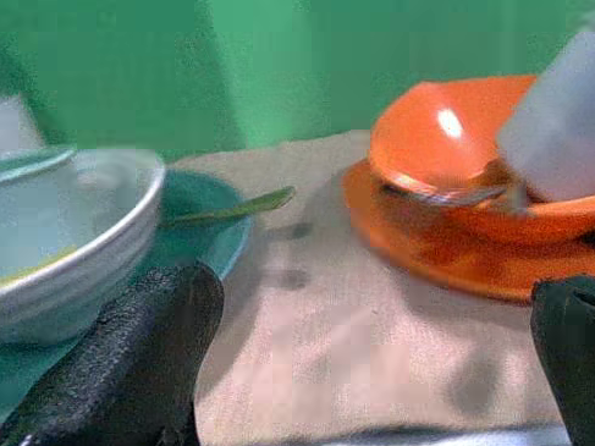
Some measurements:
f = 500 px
the point at [328, 181] → the point at [332, 117] length (m):
0.09
the point at [332, 117] vs the point at [334, 409] nearer camera:
point at [334, 409]
Distance (the point at [441, 429], the point at [167, 69]) (m):
0.38
greater camera distance (the point at [441, 429], the point at [485, 302]):
point at [485, 302]
range to the point at [328, 181] (m):
0.39
depth reading for the point at [167, 69] (m):
0.45
the point at [334, 409] to the point at [32, 263] dist (m):
0.16
